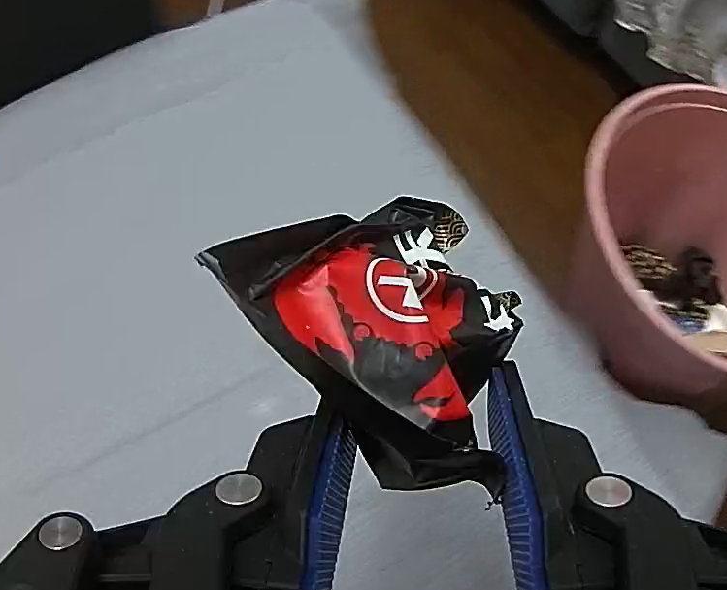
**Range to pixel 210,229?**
Around 0.314 metres.

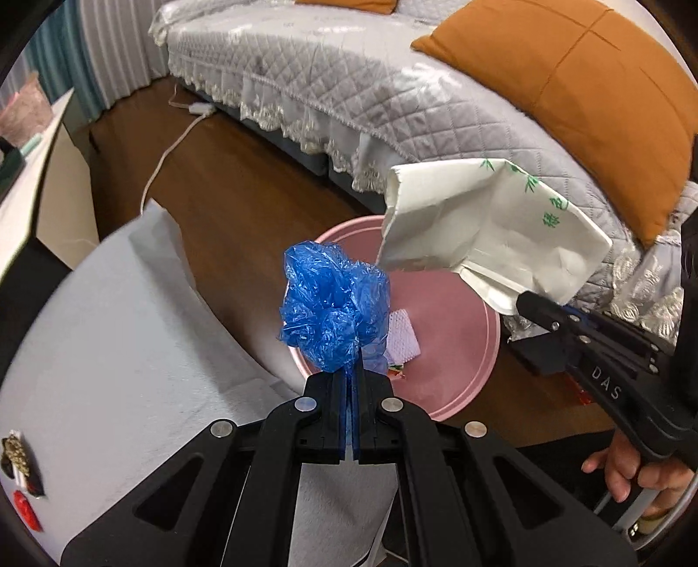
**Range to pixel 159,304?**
Around 0.219 metres.

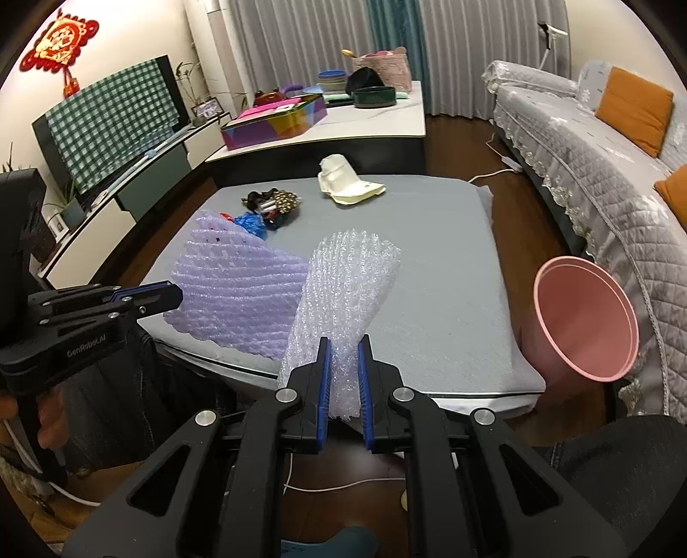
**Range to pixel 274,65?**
Around 1.724 metres.

